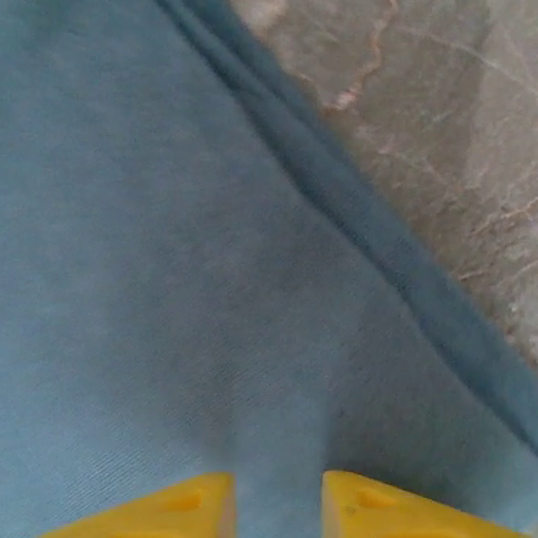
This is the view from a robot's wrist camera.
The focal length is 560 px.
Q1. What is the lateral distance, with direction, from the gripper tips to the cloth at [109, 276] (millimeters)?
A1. 30 left

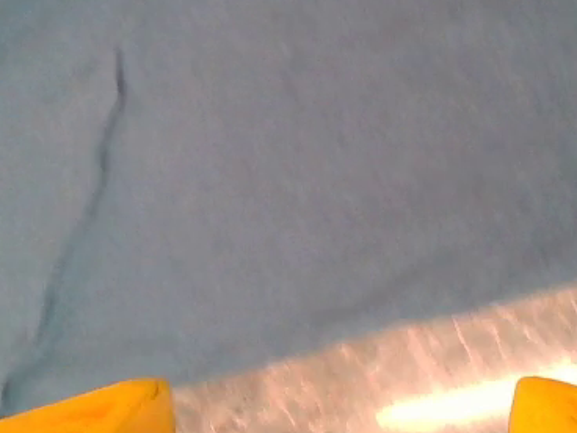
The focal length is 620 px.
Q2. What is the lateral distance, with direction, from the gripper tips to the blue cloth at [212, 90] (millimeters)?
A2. 47 left

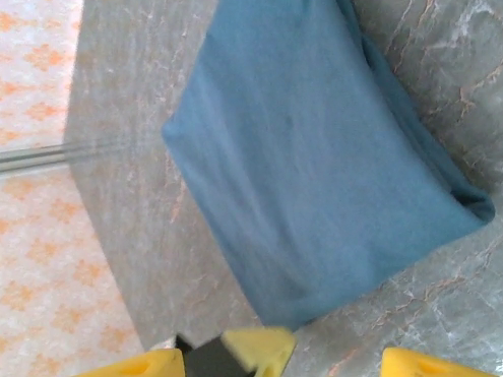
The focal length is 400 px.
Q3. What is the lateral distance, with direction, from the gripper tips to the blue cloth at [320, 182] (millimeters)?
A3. 23 right

